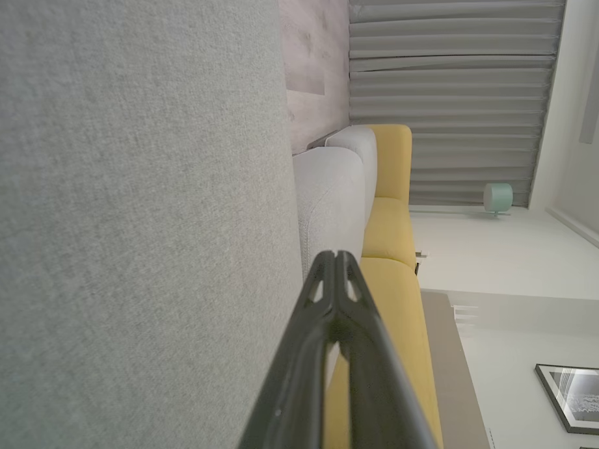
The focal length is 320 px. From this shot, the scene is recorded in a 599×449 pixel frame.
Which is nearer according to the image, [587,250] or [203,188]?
[203,188]

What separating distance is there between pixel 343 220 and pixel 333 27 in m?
2.19

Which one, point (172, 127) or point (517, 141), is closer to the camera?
point (172, 127)

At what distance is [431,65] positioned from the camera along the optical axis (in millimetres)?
3101

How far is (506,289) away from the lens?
72.59 inches

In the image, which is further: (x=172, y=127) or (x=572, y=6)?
(x=572, y=6)

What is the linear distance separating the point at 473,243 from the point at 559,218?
121.6cm

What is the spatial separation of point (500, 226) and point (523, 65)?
1602mm

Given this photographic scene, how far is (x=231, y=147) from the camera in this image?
227 millimetres

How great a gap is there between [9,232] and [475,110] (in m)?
3.76

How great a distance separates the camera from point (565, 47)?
2.67 metres

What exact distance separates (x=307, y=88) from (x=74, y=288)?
1858 millimetres

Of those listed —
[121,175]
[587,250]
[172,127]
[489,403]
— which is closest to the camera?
[121,175]

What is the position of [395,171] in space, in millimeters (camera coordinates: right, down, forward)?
(841, -468, 2712)

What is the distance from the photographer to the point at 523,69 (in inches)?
113.45

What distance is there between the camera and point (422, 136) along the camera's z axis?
3.35 meters

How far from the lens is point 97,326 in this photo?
12.9cm

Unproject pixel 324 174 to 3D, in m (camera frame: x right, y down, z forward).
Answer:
(0.072, -0.143, 0.907)

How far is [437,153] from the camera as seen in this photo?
336.2 cm

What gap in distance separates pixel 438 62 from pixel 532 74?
36.61 inches

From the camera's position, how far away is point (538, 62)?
282.6 cm

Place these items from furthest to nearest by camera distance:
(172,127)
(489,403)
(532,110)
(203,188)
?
1. (532,110)
2. (489,403)
3. (203,188)
4. (172,127)

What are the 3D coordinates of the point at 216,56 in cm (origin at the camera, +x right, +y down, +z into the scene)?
(-5.2, -10.7, 20.8)
